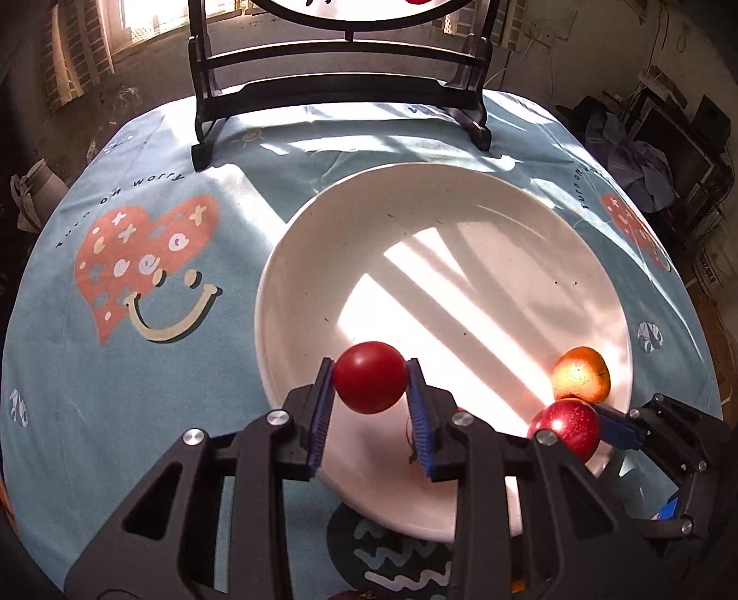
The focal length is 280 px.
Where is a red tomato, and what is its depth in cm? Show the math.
Position in the image: (370, 384)
Opposite edges: (336, 391), (406, 363)
Size in pixels = √((406 − 336)² + (391 − 363)²) = 75 px
True size ≈ 3.0 cm
Depth = focal length × true size / size in pixels = 280 × 3.0 / 75 = 11.2 cm
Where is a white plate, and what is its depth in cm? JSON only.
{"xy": [295, 259], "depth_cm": 16.1}
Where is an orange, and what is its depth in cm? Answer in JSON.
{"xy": [582, 375], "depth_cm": 12.4}
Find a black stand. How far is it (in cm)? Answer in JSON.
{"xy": [342, 93], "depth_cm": 28.5}
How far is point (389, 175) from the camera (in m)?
0.204
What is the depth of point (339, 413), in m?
0.132
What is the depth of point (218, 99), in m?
0.242
